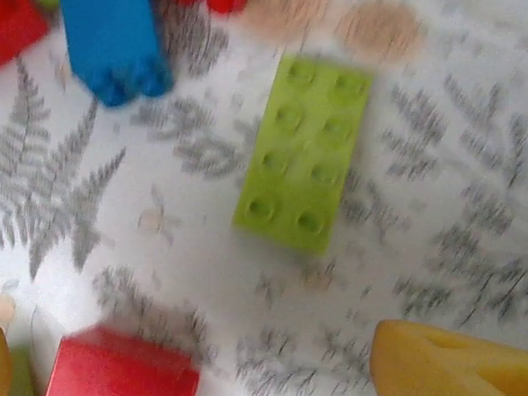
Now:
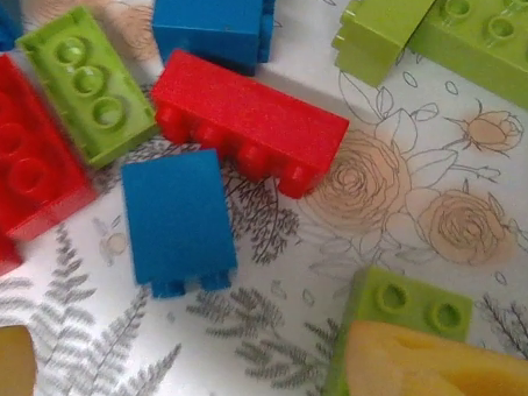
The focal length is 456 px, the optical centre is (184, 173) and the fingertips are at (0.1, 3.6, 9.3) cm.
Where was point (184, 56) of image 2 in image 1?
out of view
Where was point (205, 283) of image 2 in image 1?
[142, 87]
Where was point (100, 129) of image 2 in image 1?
out of view
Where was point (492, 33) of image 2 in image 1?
out of view
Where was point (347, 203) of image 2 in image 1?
[273, 17]
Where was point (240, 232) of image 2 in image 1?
[178, 49]
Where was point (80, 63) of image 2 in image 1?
out of view
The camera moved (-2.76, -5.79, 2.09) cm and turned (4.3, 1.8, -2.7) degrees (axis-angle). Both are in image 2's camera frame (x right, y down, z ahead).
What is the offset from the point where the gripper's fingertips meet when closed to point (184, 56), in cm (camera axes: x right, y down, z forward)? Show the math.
Match in image 1: out of view, so can't triangulate
Estimated depth: about 15.5 cm
Right of the camera = (x - centre x) * depth / focal length = (184 - 184) * 15.5 / 456 = 0.0 cm
Down from the camera = (y - centre y) * depth / focal length = (56 - 173) * 15.5 / 456 = -4.0 cm
Offset = (right, down, depth) - fingertips = (0.0, -4.0, 15.5) - (0.1, 3.6, 9.3) = (-0.1, -7.6, 6.2) cm
Would the fingertips close on that exact spot? no
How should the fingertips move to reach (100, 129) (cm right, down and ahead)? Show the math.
Match in image 1: out of view, so can't triangulate
Estimated depth: about 17.3 cm
Right of the camera = (x - centre x) * depth / focal length = (100 - 184) * 17.3 / 456 = -3.2 cm
Down from the camera = (y - centre y) * depth / focal length = (129 - 173) * 17.3 / 456 = -1.7 cm
Offset = (right, down, depth) - fingertips = (-3.2, -1.7, 17.3) - (0.1, 3.6, 9.3) = (-3.3, -5.3, 8.0) cm
Would the fingertips close on that exact spot? no
